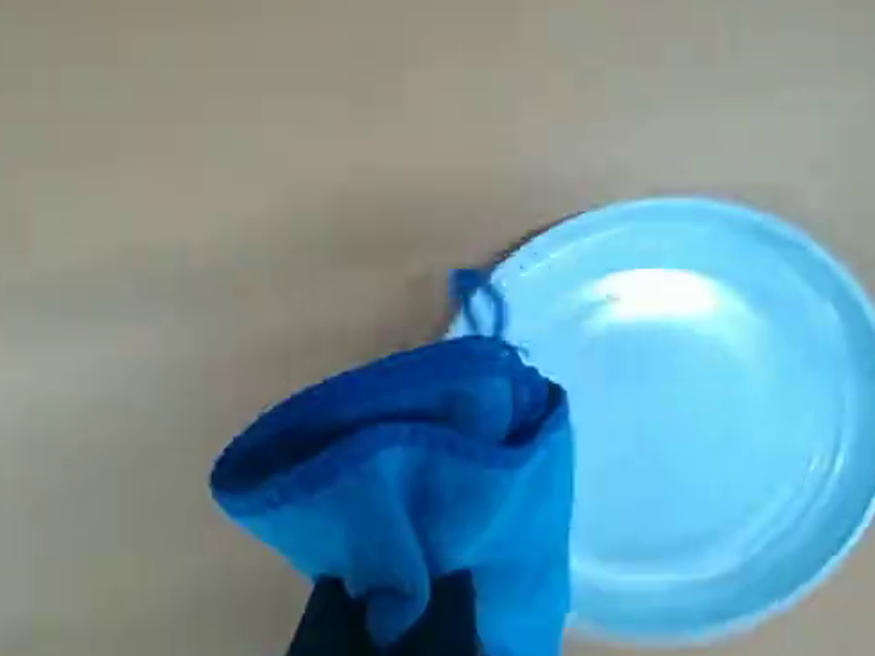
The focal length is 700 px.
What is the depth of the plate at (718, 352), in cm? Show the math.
True size: about 18.9 cm
Edge pixels: (663, 200), (764, 618)
Size in pixels = sqrt((764 - 663)^2 + (618 - 200)^2) = 430 px
Depth = focal length * true size / size in pixels = 700 * 18.9 / 430 = 30.8 cm
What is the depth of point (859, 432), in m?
0.295
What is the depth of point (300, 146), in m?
0.307
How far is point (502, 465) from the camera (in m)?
0.135
